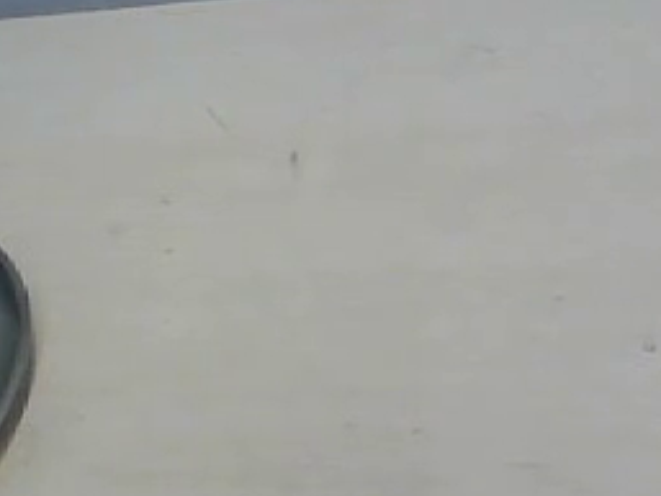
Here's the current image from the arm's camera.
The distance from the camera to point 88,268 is 48.4cm.
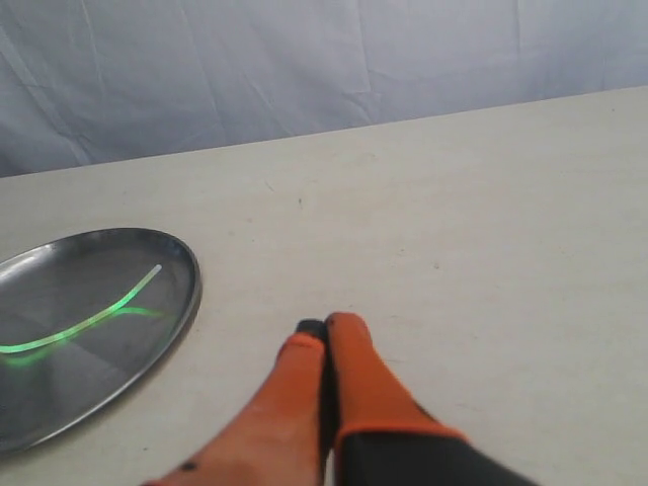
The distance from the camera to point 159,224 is 55.2cm.
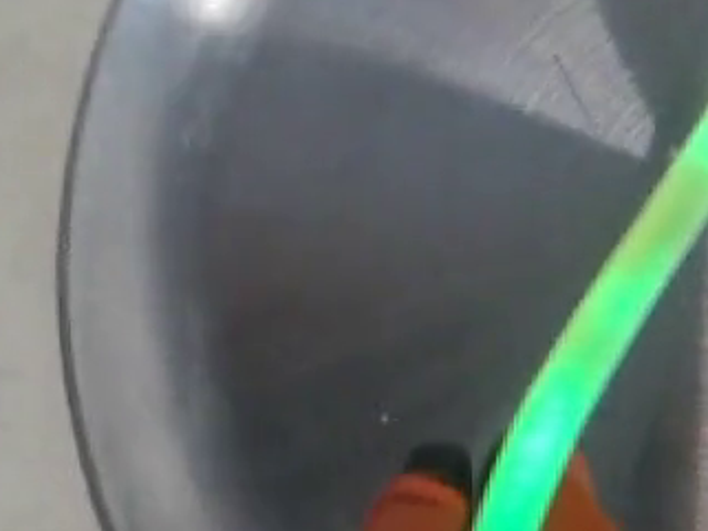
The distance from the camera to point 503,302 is 21.5cm.
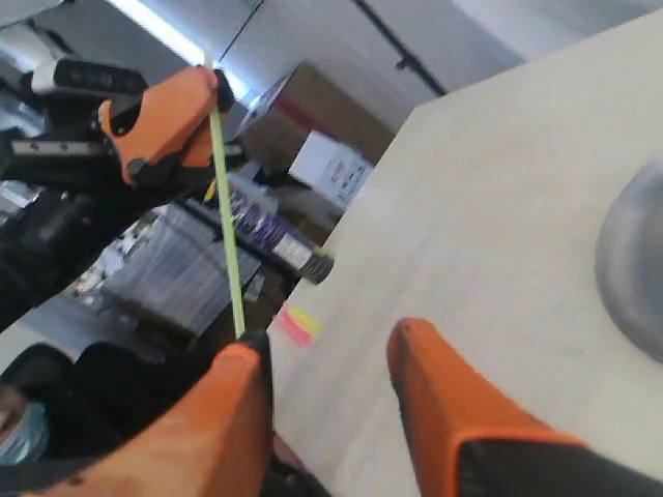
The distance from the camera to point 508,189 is 67.0cm.
